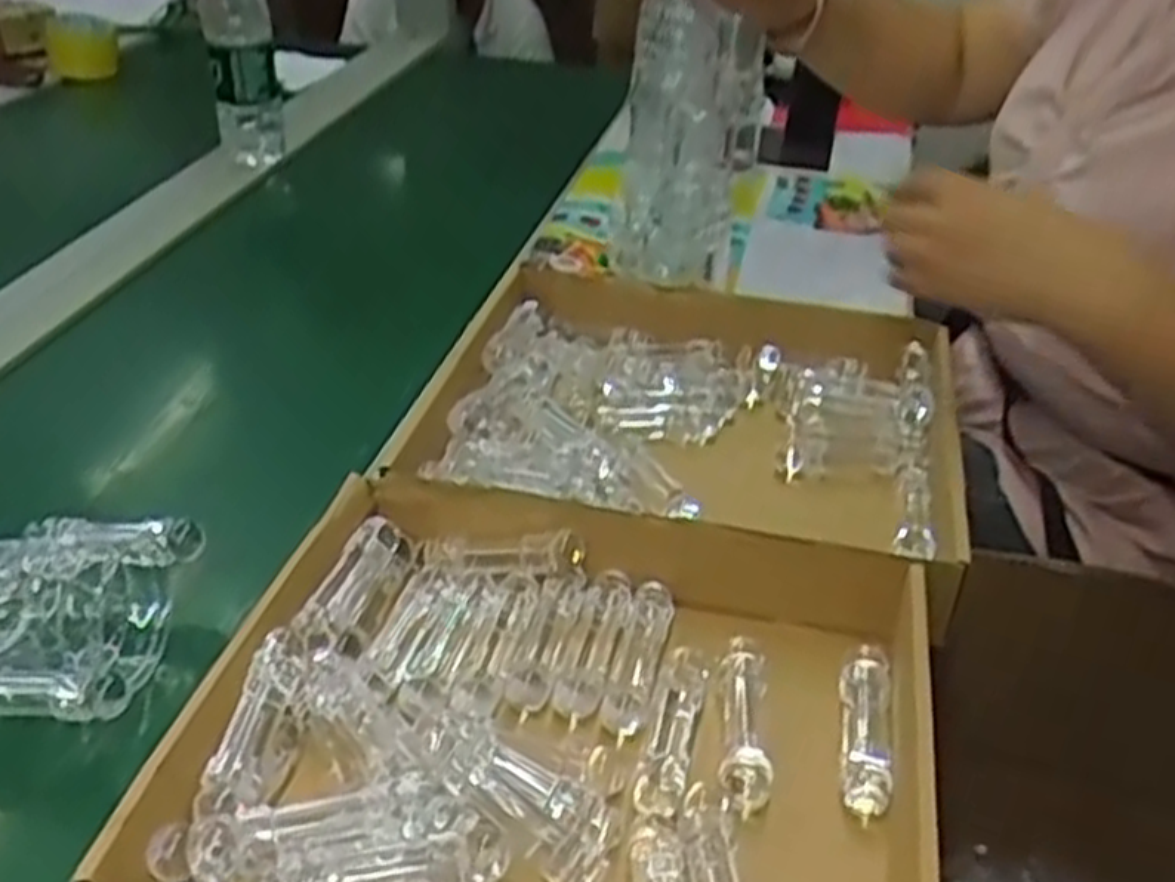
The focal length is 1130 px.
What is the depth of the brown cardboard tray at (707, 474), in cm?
73.8
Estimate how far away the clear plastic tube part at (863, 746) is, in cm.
53.2
